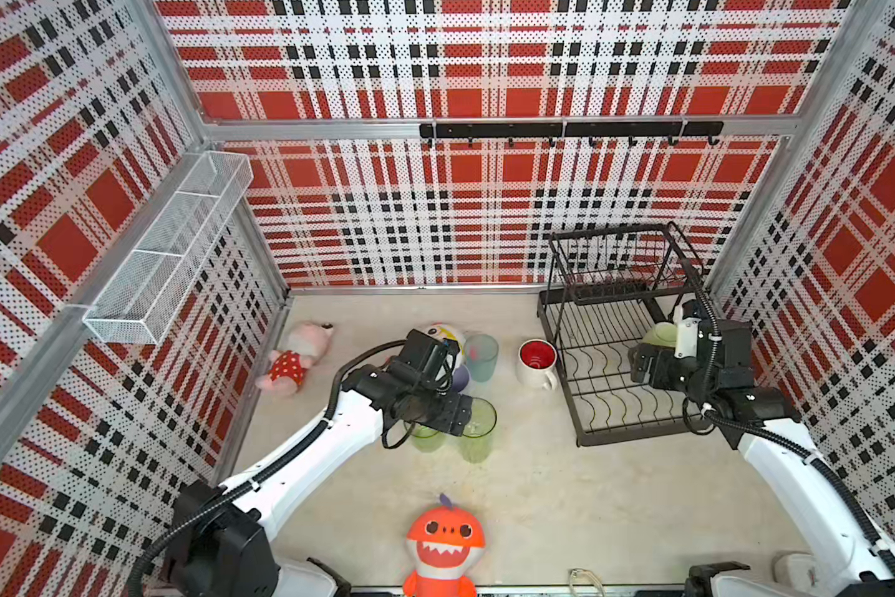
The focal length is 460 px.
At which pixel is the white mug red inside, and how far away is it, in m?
(536, 358), 1.064 m
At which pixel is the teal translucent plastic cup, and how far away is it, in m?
(481, 352), 1.034 m
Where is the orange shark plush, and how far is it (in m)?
(443, 543), 0.766 m
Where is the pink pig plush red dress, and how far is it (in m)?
(289, 365), 1.005 m
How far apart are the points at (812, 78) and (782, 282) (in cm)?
39.5
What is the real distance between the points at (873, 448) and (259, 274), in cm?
134.1
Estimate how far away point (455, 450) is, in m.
0.938
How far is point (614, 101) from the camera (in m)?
0.893
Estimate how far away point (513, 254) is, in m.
1.235
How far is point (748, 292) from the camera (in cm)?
113.9
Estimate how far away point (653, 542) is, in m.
0.823
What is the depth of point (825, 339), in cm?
88.2
